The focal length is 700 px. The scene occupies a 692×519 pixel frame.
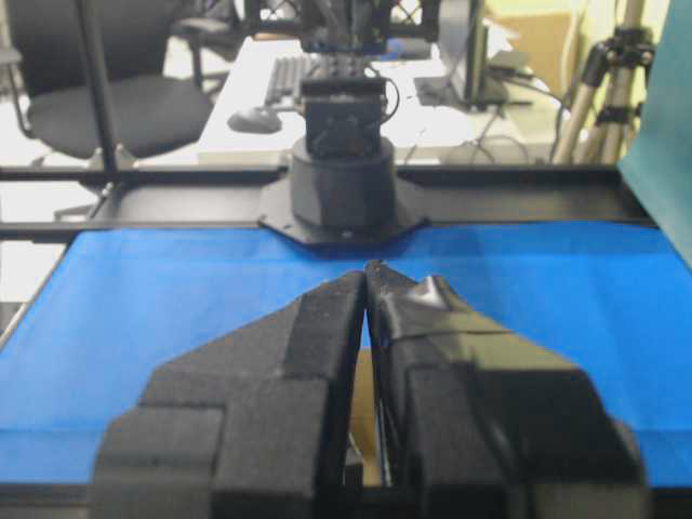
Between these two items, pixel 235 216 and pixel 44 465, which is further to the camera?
pixel 235 216

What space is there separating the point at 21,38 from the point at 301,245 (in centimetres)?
165.1

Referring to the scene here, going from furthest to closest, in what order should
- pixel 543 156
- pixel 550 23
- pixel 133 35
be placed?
pixel 133 35, pixel 550 23, pixel 543 156

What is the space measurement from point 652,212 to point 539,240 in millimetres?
153

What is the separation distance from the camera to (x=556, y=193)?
0.935 meters

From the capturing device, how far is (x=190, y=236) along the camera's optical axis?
81.2cm

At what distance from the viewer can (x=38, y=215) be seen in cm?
89.6

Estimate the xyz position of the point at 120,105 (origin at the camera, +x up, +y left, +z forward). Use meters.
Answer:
(0.492, 0.662, 2.104)

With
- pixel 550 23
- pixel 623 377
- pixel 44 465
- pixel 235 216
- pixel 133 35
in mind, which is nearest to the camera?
pixel 44 465

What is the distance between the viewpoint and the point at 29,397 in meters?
0.571

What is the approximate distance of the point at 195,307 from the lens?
685mm

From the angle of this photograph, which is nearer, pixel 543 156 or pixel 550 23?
pixel 543 156

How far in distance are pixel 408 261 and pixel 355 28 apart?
25.2 centimetres

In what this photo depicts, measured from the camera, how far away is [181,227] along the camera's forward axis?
2.721ft

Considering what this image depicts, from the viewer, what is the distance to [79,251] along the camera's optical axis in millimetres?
779

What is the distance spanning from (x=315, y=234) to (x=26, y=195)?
0.429 metres

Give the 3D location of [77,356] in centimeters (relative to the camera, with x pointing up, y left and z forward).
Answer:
(-7.6, 23.2, 61.8)

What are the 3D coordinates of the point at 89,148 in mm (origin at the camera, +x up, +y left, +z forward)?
(309, 645, 1797)

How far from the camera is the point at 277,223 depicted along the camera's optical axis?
2.674 feet

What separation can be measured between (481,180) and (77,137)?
4.225 ft

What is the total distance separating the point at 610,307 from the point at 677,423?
6.51 inches

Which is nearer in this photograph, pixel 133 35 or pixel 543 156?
pixel 543 156

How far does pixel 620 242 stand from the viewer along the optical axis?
2.667 ft
